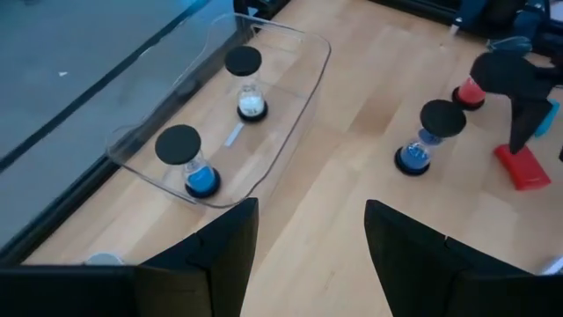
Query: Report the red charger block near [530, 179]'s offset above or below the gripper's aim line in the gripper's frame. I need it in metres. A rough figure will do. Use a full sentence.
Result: The up/down move of the end effector in its own frame that lines it up with the red charger block near [530, 179] is 0.09 metres down.
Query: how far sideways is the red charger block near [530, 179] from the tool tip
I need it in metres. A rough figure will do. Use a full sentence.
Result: The sideways correction needed to align the end effector with the red charger block near [530, 179] is 0.30 metres right.
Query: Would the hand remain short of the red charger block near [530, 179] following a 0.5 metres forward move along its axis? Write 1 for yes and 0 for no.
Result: 0
